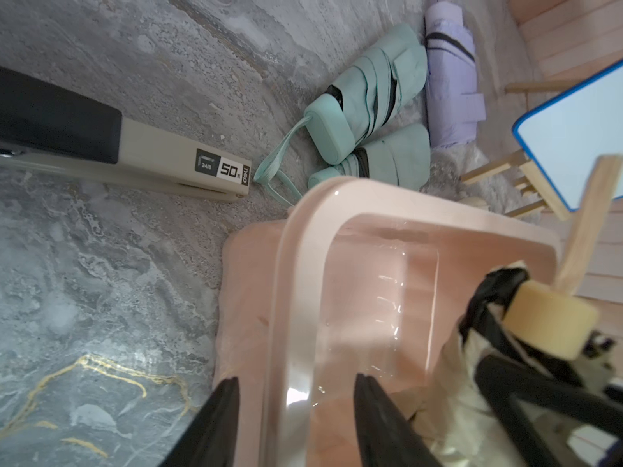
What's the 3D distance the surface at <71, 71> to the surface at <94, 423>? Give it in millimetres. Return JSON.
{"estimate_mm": 210}
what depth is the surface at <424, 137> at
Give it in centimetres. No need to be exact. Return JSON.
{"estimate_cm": 30}
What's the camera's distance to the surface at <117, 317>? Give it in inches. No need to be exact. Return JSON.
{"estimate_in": 7}
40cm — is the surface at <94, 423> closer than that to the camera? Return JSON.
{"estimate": true}
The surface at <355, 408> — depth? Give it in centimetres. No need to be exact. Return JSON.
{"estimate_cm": 9}
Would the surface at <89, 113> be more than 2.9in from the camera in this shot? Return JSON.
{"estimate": true}
